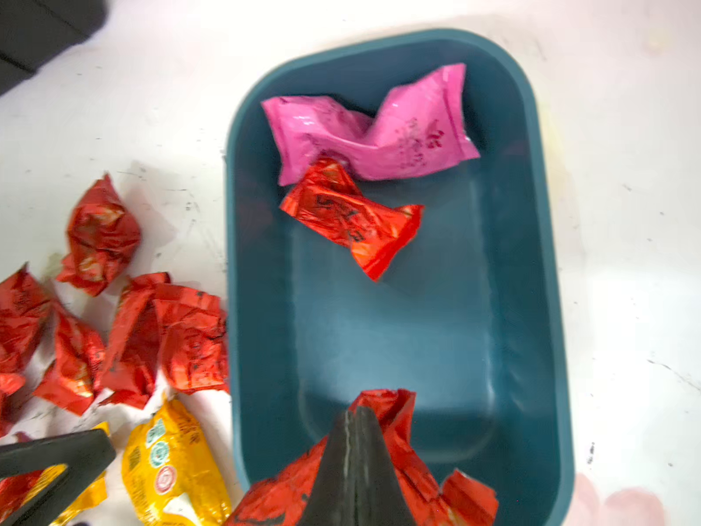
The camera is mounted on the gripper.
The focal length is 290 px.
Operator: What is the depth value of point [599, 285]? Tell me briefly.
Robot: The camera depth at point [599, 285] is 19.3 cm.
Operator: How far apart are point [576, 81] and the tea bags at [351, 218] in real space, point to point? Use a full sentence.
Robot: The distance from point [576, 81] to the tea bags at [351, 218] is 18.1 cm.
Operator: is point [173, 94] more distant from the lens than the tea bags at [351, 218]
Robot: Yes
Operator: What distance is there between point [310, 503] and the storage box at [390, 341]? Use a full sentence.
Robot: The actual distance between point [310, 503] and the storage box at [390, 341] is close to 15.8 cm.
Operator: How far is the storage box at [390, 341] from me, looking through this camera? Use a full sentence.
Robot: In this image, the depth of the storage box at [390, 341] is roughly 21.5 cm.
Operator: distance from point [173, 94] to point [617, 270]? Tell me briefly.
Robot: Going straight from point [173, 94] to point [617, 270] covers 37.2 cm.
